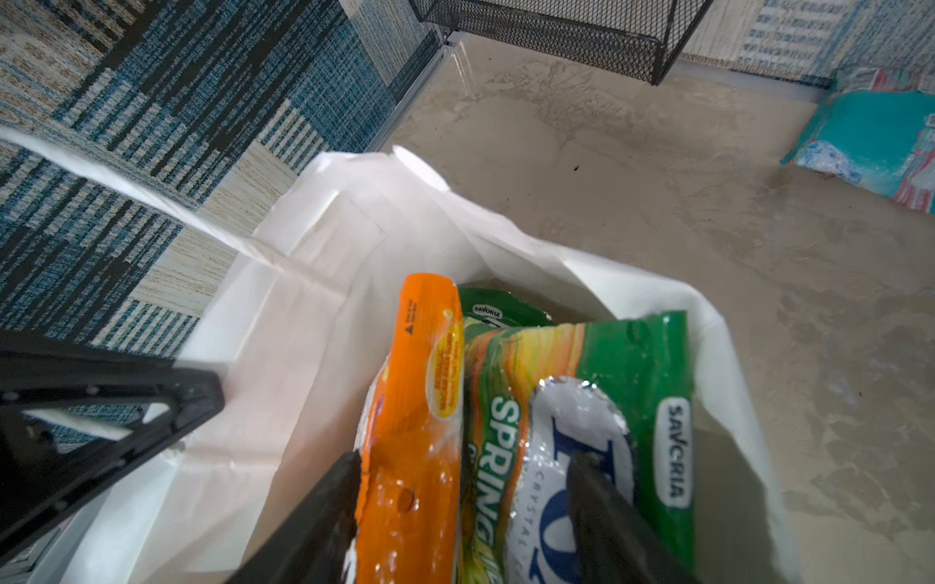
Which is closer to the end-of-arm tool, the white paper bag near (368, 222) or the orange packet? Reply in plain English.
Answer: It's the orange packet.
